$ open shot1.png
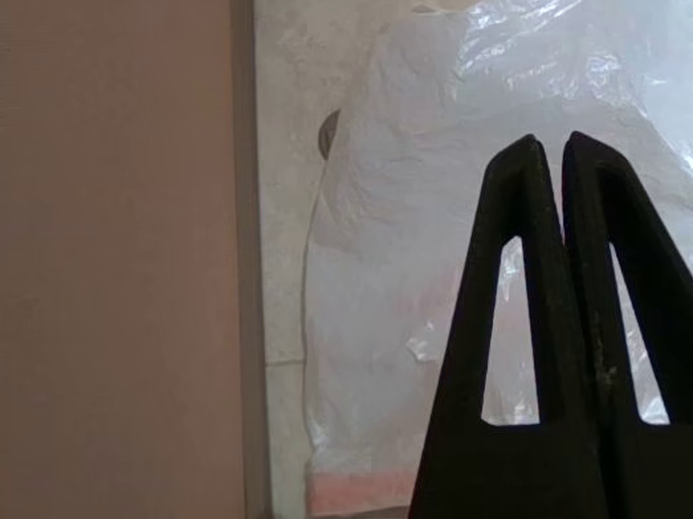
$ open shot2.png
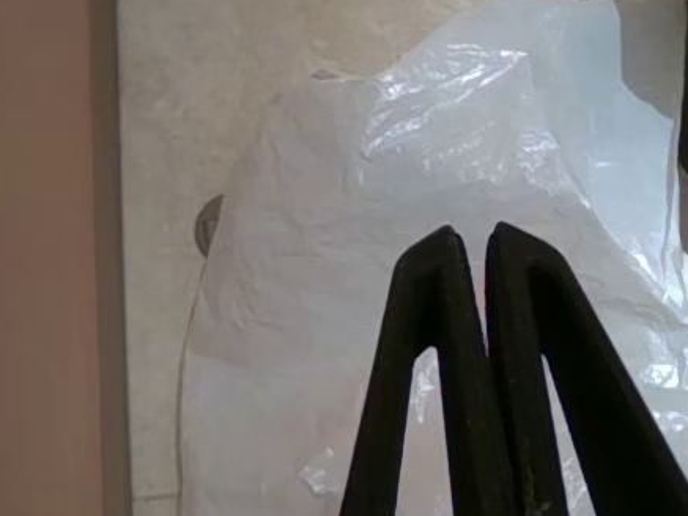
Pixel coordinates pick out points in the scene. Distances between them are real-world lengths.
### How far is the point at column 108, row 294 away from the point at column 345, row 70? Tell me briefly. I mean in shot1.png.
Roughly 387 millimeters in a straight line.

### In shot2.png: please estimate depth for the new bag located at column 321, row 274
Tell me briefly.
Depth: 557 millimeters.

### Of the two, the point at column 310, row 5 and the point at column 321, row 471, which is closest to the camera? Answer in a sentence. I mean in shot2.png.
I'd say the point at column 321, row 471.

